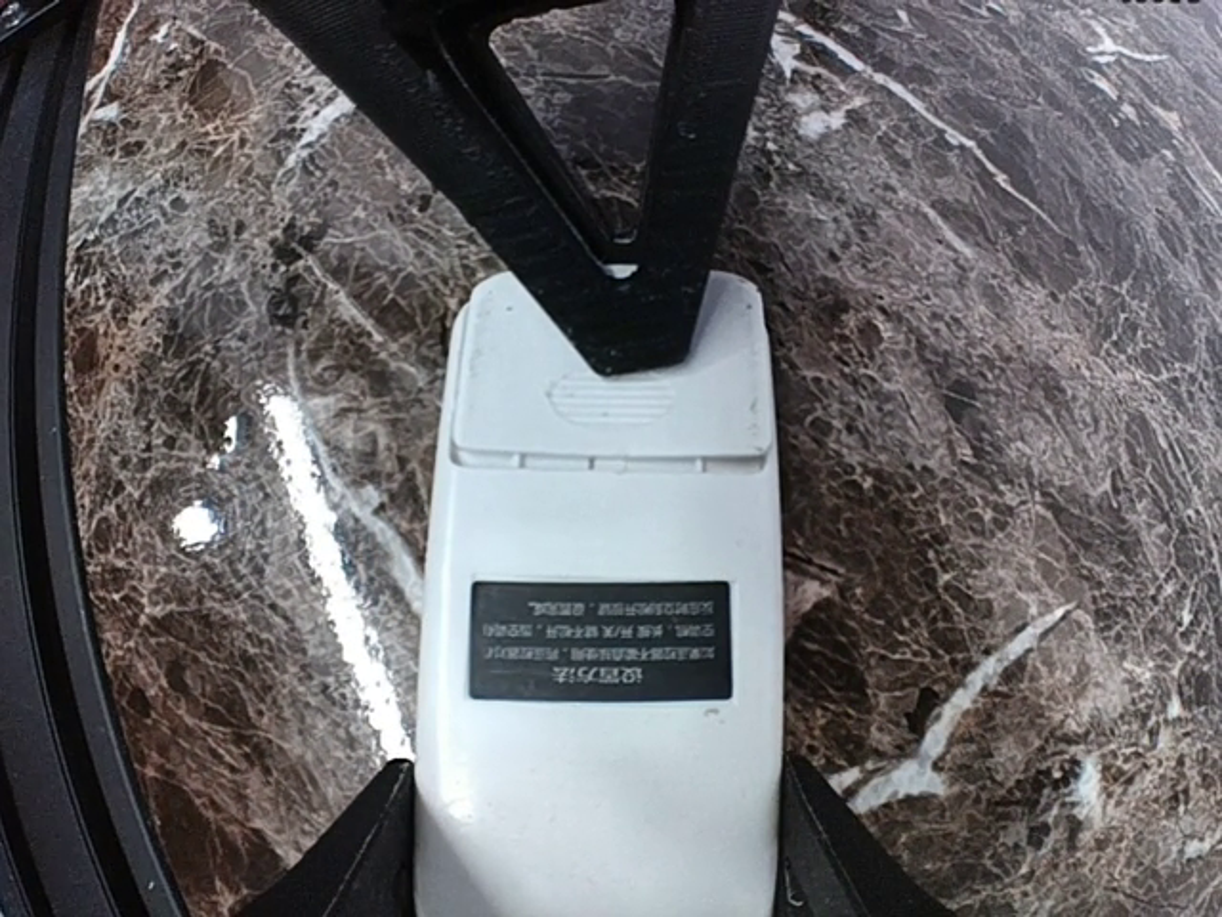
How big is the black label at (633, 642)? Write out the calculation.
True size ≈ 3.7 cm
Endpoints: (470, 642), (730, 642)
Size in the image = 730 - 470 = 260 px
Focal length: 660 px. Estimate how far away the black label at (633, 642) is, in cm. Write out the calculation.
Depth = focal length * true size / size in the image = 660 * 3.7 / 260 = 9.4 cm
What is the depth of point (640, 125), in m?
0.140
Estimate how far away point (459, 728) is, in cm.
8.5
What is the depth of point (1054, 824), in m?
0.091
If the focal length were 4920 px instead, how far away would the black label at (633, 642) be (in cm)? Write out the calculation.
Depth = focal length * true size / size in the image = 4920 * 3.7 / 260 = 70.0 cm
